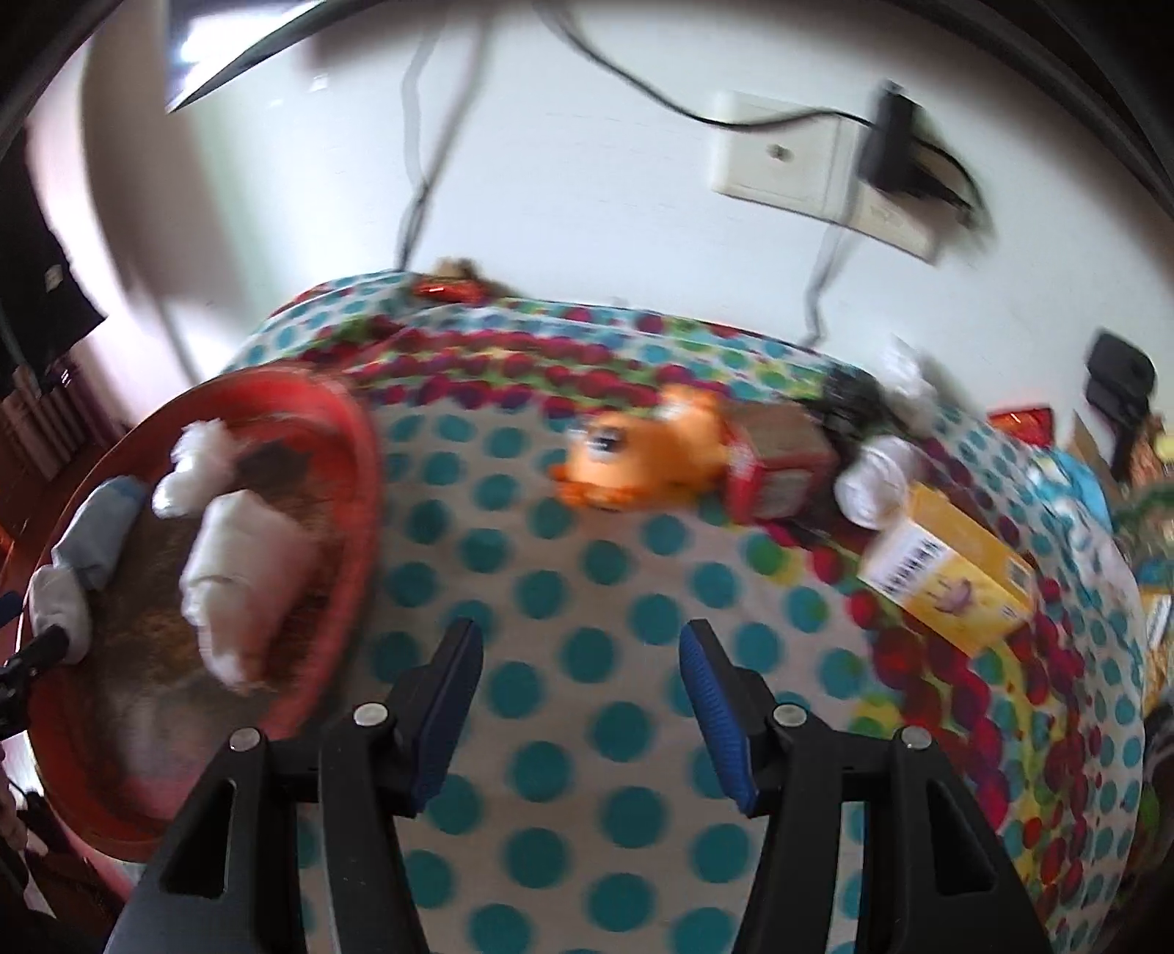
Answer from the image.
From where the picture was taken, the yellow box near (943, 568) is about 15.2 centimeters away.
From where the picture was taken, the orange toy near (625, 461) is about 18.9 centimeters away.
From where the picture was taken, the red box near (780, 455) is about 18.5 centimeters away.
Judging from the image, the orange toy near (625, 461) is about 8.2 centimeters long.
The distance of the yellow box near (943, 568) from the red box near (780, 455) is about 9.6 centimeters.
